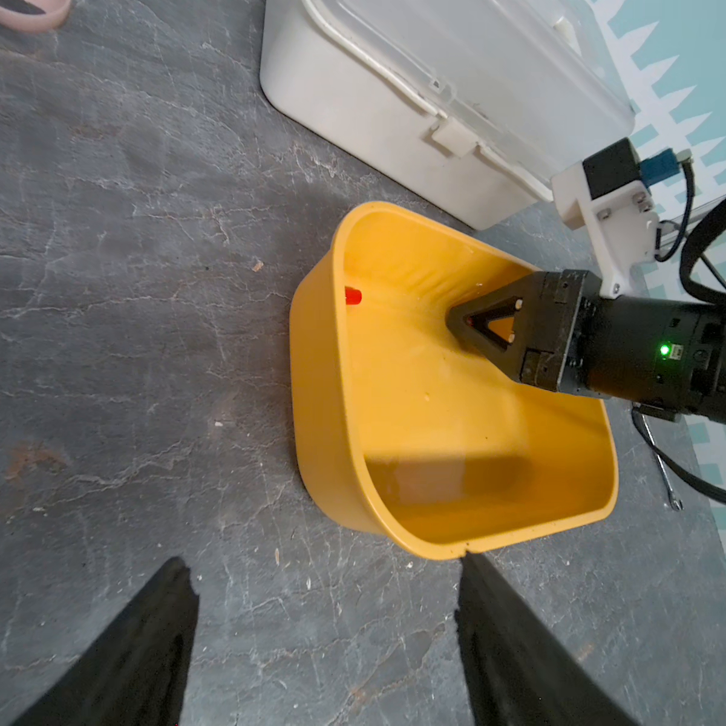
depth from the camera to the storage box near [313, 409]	0.191m
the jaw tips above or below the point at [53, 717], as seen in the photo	Above
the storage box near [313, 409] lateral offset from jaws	Left: 0.002m
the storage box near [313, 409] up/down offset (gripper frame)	Down: 0.021m
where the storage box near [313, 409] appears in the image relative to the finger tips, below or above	Above
